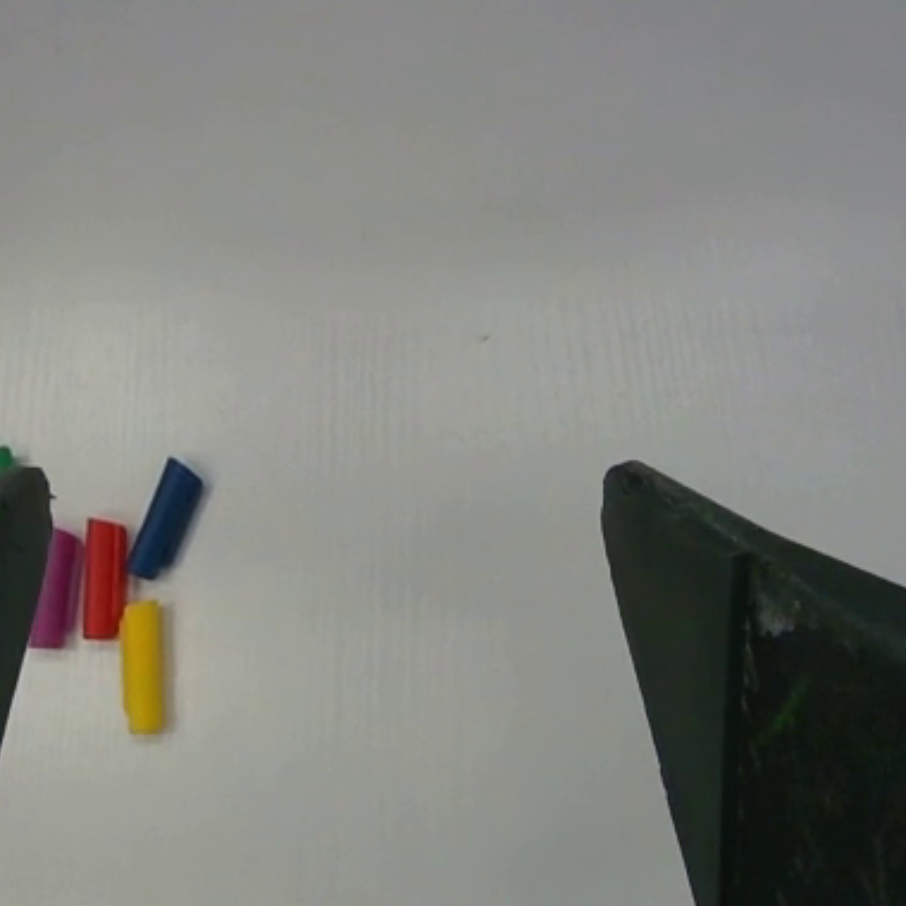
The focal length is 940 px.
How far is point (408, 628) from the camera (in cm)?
29.9
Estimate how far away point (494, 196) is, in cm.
33.8
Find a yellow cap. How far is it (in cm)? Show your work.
Position in the image: (141, 652)
Opposite edges: (141, 602), (141, 733)
Size in the image = 733 - 602 = 131 px
Actual size ≈ 4.1 cm
Depth = focal length · actual size / size in the image = 940 · 4.1 / 131 = 29.4 cm
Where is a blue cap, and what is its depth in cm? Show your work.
Position in the image: (180, 489)
Opposite edges: (143, 579), (188, 468)
Size in the image = √((188 - 143)² + (579 - 468)²) = 120 px
Actual size ≈ 4.0 cm
Depth = focal length · actual size / size in the image = 940 · 4.0 / 120 = 31.3 cm
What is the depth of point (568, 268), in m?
0.325
